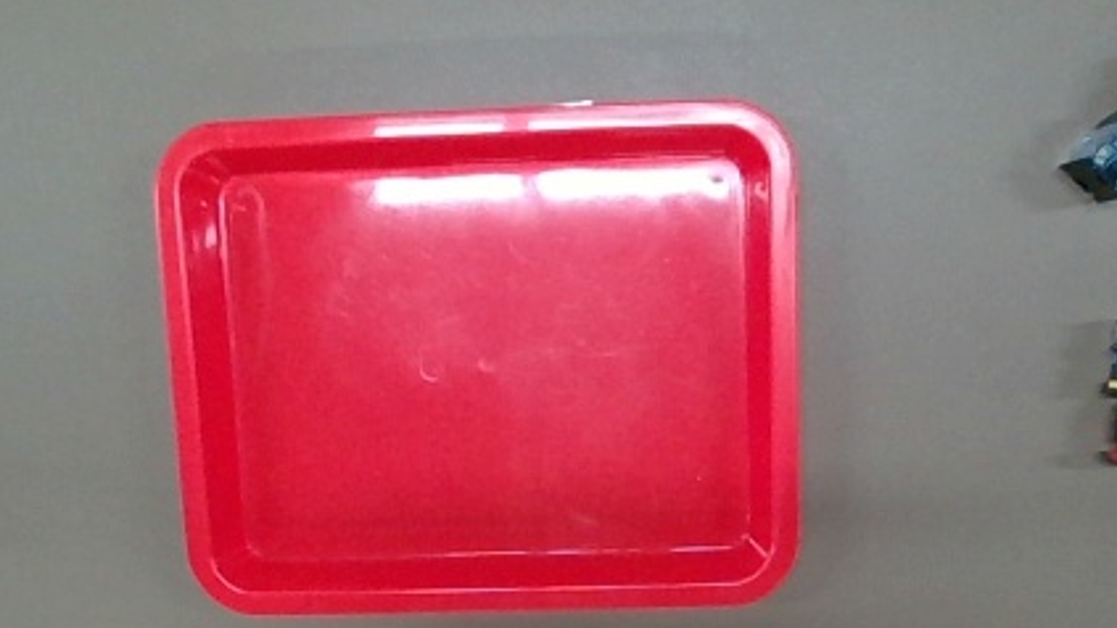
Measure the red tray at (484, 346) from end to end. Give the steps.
Real size ≈ 33.0 cm
Edges: (174, 367), (796, 350)
Size in pixels = √((796 − 174)² + (367 − 350)²) = 622 px
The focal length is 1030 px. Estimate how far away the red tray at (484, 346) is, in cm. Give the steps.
Depth = focal length × real size / size in pixels = 1030 × 33.0 / 622 = 54.6 cm
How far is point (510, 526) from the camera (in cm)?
58.4
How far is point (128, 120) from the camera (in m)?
0.557
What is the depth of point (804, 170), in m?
0.548
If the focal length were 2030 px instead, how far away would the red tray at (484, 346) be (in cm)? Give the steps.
Depth = focal length × real size / size in pixels = 2030 × 33.0 / 622 = 107.7 cm
